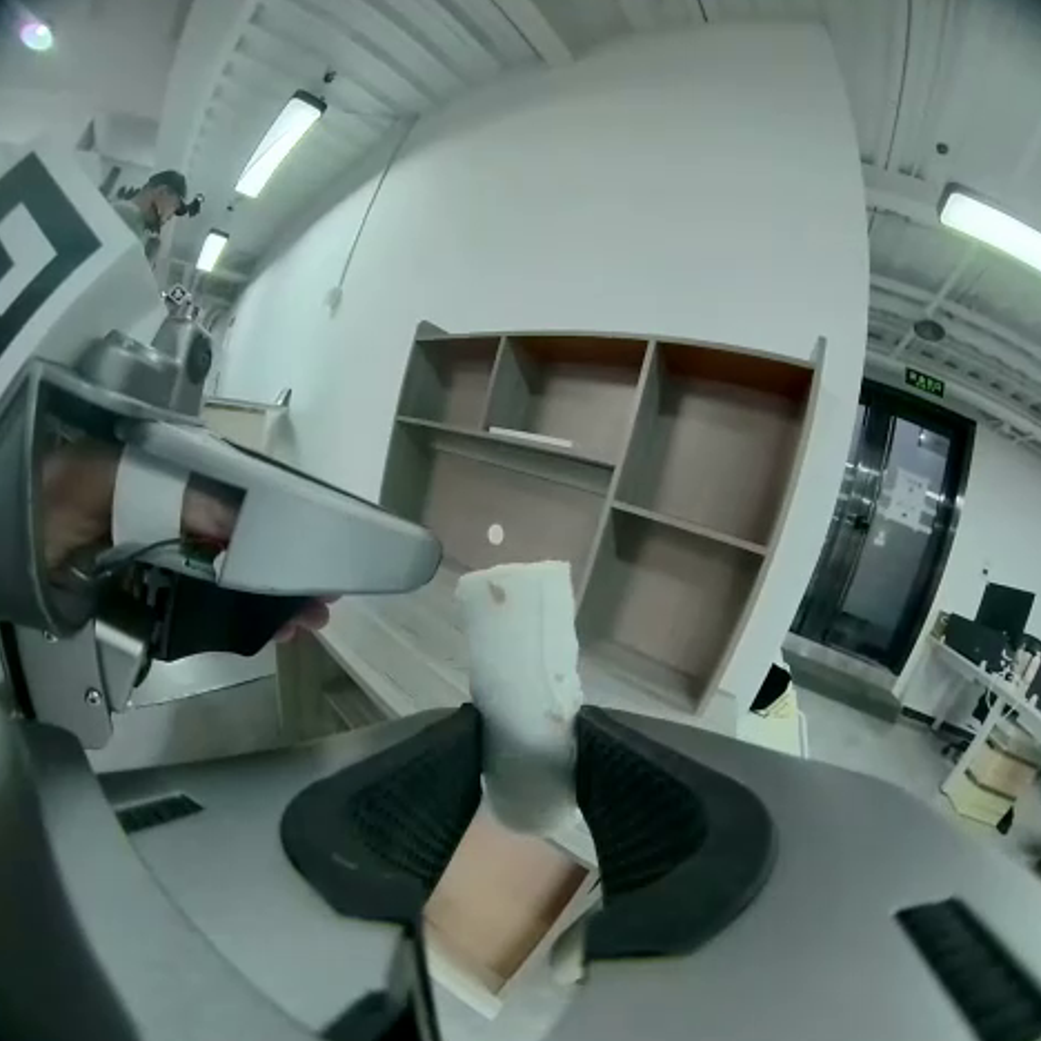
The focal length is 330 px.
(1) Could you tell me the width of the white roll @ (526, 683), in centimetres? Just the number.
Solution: 3.4
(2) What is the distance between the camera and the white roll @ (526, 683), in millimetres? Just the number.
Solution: 99
